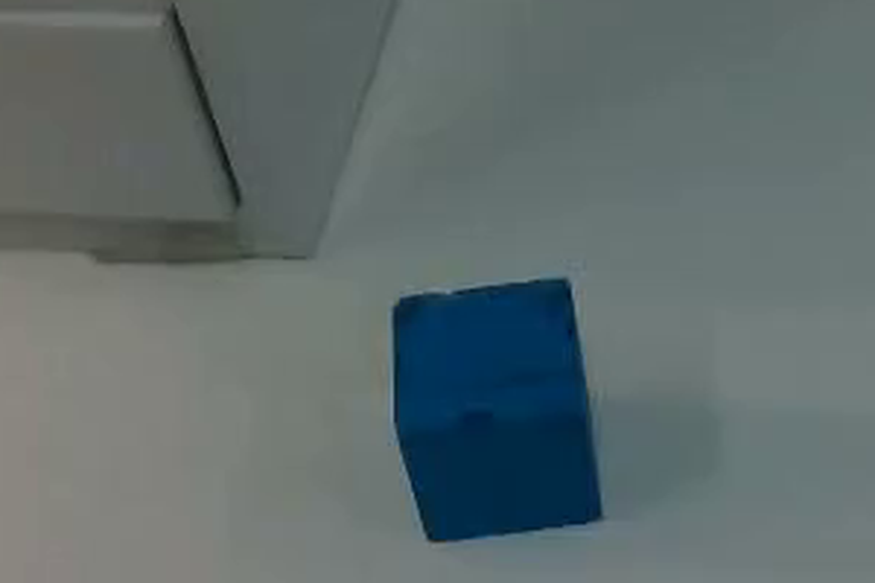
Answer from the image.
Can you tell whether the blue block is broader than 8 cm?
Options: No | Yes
No
